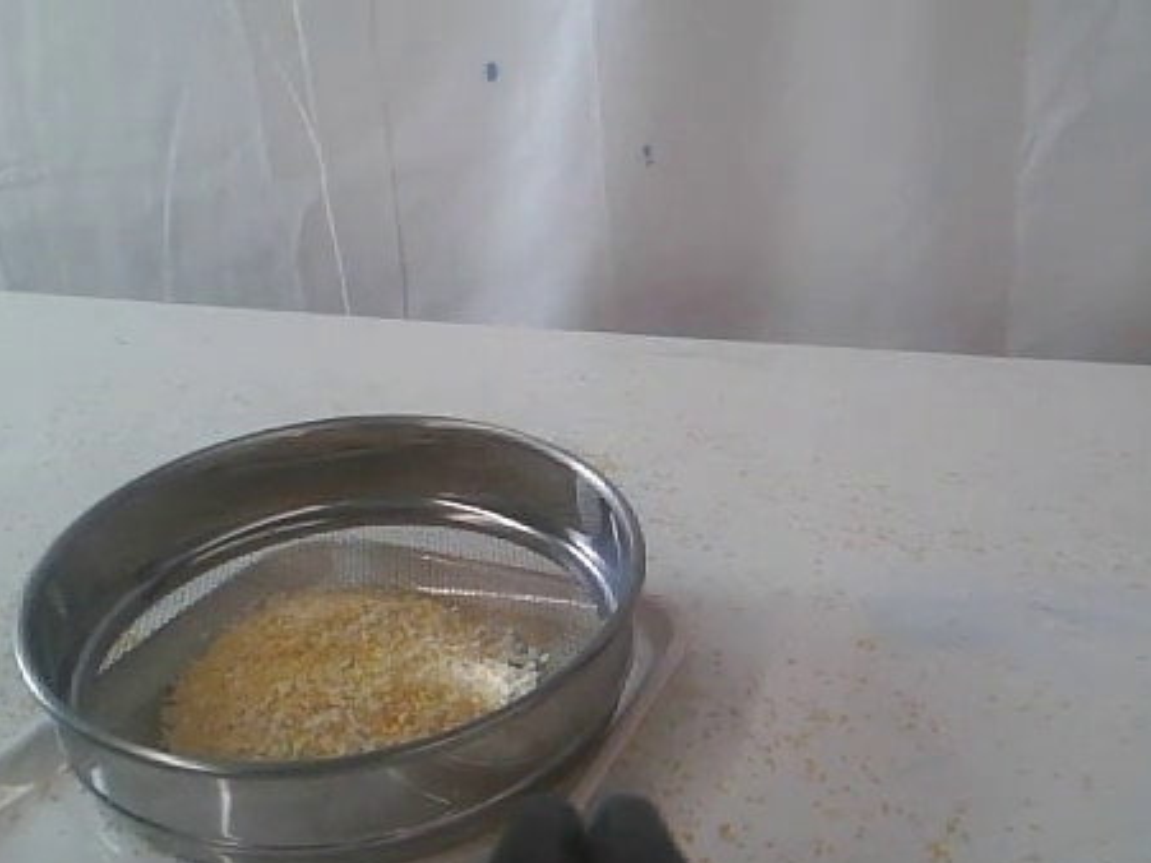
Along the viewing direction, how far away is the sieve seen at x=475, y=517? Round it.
approximately 51 centimetres
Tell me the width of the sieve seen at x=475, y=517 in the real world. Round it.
approximately 19 centimetres
